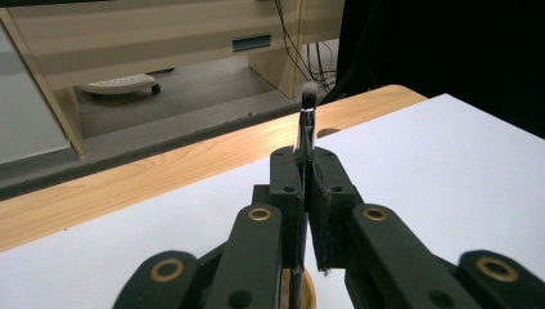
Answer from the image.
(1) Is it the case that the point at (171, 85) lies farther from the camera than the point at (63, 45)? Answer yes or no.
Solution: Yes.
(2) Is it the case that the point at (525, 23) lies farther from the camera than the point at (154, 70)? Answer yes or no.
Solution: No.
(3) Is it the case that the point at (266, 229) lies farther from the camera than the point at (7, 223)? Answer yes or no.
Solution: No.
